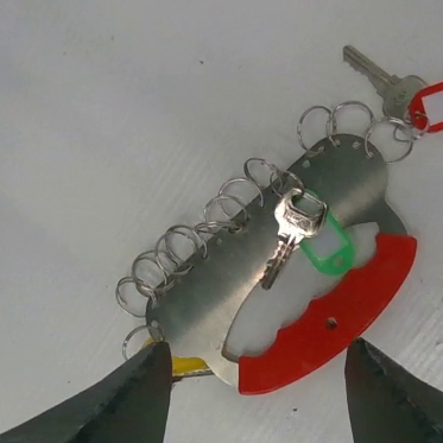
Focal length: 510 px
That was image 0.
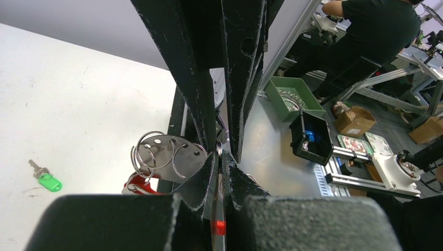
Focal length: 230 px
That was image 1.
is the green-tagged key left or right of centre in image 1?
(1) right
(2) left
2

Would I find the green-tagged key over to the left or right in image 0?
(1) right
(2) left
1

